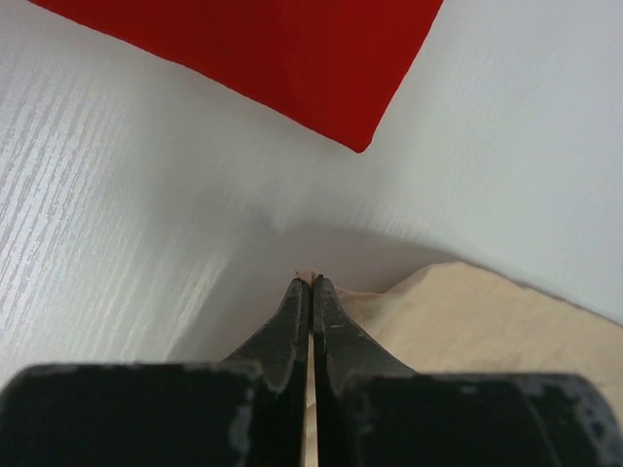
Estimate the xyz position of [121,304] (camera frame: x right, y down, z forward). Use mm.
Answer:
(-72, 27, 160)

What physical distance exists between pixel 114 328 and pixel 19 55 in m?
0.097

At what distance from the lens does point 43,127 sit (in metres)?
0.134

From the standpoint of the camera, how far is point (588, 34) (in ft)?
0.689

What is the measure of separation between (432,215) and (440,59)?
0.071 metres

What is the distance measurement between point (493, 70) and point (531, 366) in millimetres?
187

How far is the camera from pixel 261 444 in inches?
1.62

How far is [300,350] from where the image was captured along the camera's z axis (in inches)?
3.37

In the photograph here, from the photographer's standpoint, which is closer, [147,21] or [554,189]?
[147,21]

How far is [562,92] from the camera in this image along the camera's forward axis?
0.214m

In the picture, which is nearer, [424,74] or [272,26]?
[272,26]

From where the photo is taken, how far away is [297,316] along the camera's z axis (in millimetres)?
104

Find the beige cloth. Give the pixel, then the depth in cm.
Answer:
(483, 321), 23.9 cm

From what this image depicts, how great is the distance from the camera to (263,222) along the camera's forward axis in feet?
0.565

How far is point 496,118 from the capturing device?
20.3 cm

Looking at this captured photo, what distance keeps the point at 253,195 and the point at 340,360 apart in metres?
0.102

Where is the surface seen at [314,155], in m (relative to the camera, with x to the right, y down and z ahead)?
(0.001, -0.032, 0.172)

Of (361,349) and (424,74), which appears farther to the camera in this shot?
(424,74)
